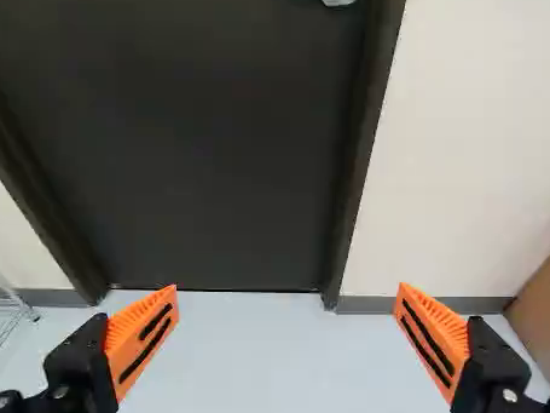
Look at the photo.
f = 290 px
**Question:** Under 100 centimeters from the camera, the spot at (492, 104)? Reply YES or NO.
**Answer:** YES

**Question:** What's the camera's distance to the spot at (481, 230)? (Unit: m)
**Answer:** Roughly 0.870 meters.

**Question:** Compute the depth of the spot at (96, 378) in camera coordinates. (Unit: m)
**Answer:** Close to 0.107 meters.

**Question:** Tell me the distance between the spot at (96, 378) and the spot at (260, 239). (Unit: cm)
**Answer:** Best guess: 91.2 centimeters.

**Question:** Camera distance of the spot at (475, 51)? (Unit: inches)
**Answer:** Around 23.8 inches.

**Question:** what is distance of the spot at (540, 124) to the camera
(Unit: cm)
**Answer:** I'd say 67.9 centimeters.

